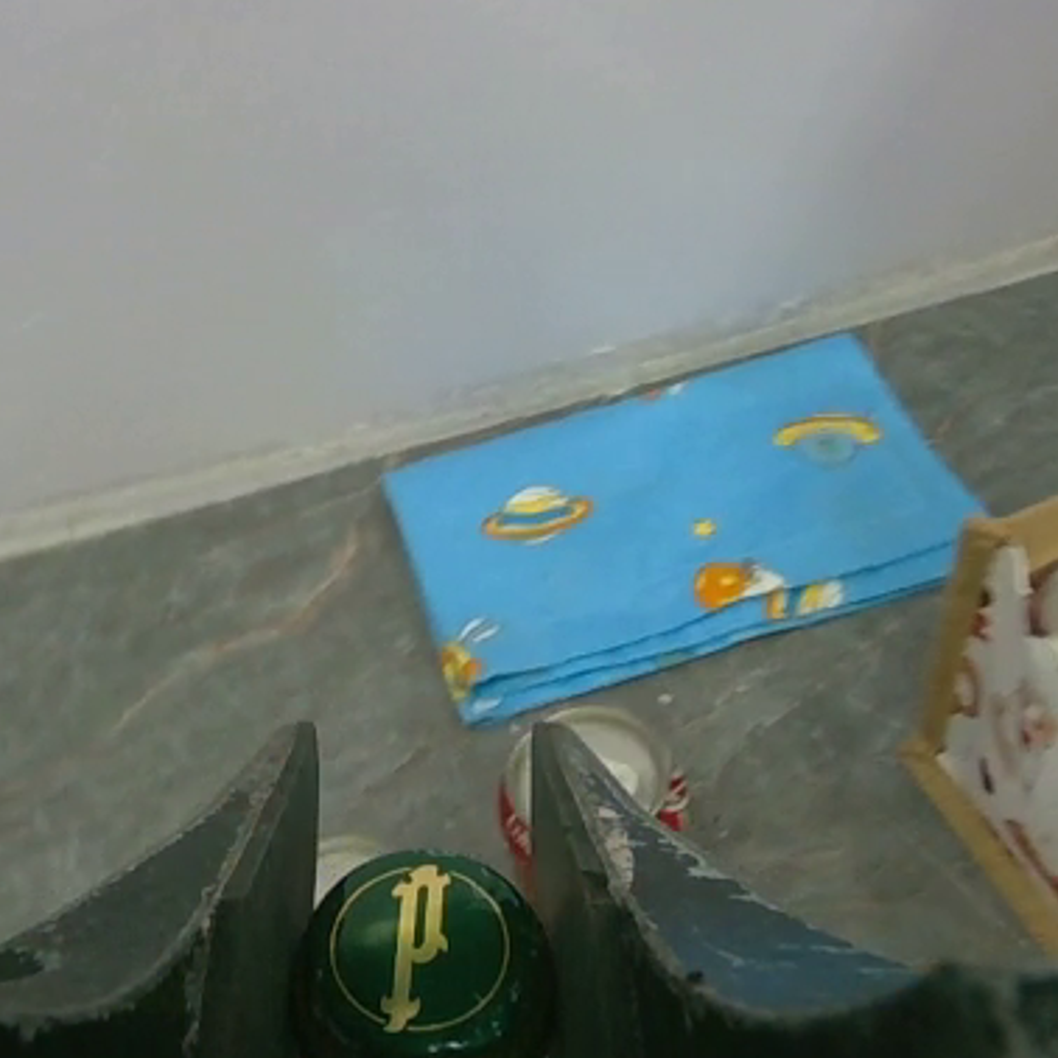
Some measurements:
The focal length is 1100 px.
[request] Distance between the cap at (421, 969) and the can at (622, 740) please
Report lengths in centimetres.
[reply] Approx. 27.4 cm.
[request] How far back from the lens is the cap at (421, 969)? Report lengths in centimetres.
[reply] Approx. 11.1 cm.
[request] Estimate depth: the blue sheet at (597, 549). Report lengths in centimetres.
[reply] Approx. 56.9 cm.
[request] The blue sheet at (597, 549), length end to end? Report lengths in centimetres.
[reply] Approx. 28.5 cm.
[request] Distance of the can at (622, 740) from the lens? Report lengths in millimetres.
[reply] Approx. 378 mm.
